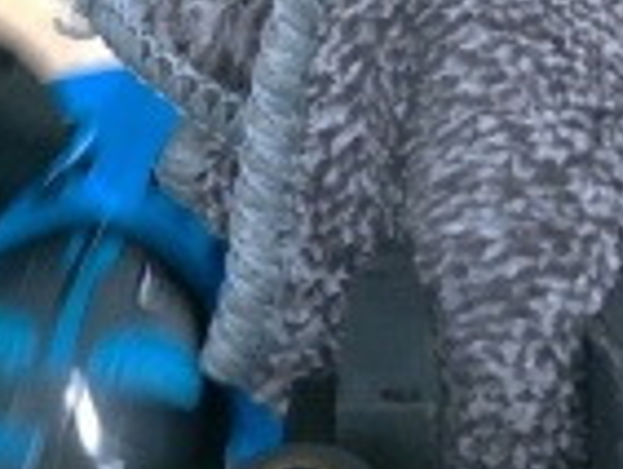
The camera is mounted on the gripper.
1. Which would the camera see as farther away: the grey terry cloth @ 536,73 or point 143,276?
point 143,276
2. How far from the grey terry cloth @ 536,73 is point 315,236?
1 in
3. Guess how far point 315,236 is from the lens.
3 in
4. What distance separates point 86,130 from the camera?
5 in
